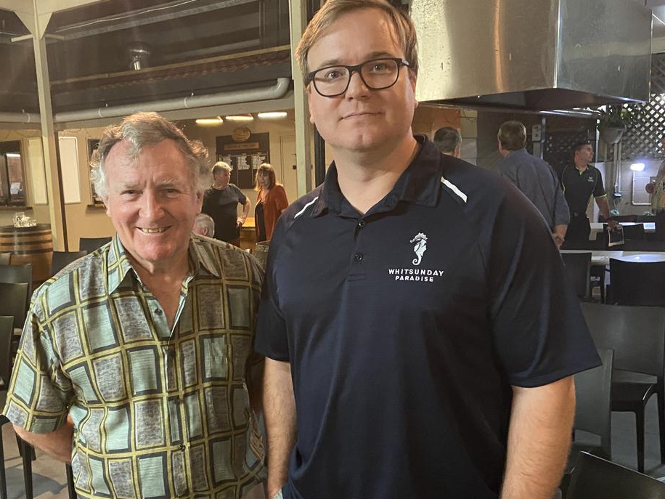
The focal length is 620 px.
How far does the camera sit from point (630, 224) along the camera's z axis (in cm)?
800

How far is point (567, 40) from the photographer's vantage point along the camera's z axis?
7.29ft

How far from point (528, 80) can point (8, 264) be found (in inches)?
210

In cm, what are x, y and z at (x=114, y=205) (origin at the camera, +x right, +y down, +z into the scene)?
(-49, -10, 136)

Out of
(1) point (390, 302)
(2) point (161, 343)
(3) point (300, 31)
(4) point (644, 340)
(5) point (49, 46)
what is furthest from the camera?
(5) point (49, 46)

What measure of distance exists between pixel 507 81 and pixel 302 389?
5.05 feet

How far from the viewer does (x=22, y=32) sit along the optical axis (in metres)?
8.66

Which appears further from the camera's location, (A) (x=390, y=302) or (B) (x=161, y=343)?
(B) (x=161, y=343)

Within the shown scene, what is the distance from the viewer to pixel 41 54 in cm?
686

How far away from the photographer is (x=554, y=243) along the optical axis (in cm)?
117

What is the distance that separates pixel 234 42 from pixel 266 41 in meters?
0.84

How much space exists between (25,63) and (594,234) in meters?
8.24

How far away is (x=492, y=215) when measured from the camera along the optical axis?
113cm

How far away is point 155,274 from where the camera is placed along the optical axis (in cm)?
144

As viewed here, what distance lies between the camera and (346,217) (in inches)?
49.2

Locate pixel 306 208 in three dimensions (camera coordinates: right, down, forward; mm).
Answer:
(-56, -87, 1336)

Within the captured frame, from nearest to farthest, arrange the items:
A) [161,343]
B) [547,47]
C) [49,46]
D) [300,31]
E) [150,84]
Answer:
[161,343] < [547,47] < [300,31] < [150,84] < [49,46]

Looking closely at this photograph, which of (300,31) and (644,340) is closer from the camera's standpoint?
(644,340)

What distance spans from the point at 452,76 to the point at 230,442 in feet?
5.82

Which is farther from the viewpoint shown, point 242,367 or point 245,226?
point 245,226

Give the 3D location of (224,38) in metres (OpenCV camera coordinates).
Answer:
(-1.44, -2.81, 8.23)

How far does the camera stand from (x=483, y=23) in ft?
7.97

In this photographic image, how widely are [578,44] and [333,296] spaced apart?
1615mm
